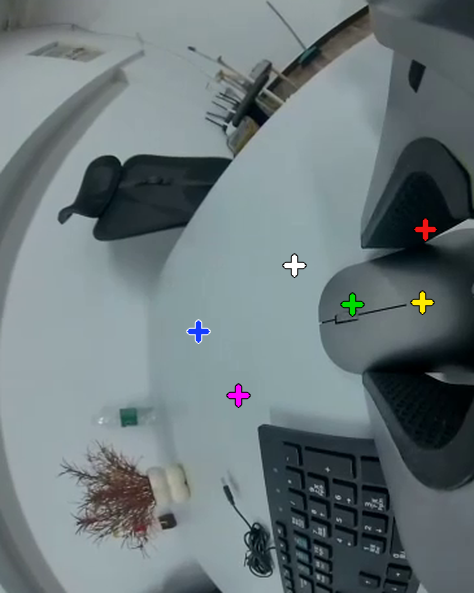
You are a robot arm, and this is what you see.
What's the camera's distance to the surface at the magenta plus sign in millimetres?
201 millimetres
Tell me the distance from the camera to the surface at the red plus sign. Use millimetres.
46 millimetres
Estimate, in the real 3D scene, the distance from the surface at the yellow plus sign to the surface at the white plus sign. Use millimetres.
115 millimetres
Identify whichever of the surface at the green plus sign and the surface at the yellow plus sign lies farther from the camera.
the surface at the green plus sign
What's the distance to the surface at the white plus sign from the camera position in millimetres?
157 millimetres
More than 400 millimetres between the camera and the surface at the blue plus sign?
no
